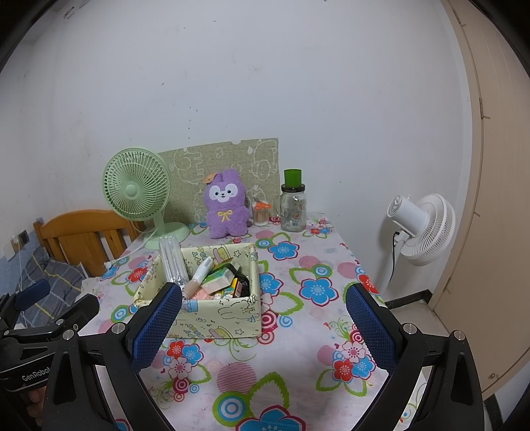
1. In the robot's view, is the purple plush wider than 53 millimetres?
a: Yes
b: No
a
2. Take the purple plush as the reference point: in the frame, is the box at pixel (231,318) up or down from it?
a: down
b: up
a
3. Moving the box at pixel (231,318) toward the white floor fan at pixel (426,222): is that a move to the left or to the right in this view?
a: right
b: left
a
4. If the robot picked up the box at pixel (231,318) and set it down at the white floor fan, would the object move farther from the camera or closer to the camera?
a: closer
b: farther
b
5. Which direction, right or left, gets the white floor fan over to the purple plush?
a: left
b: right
a
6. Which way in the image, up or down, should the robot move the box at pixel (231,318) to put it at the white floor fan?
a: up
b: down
a
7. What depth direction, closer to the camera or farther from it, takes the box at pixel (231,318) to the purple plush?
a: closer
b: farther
b
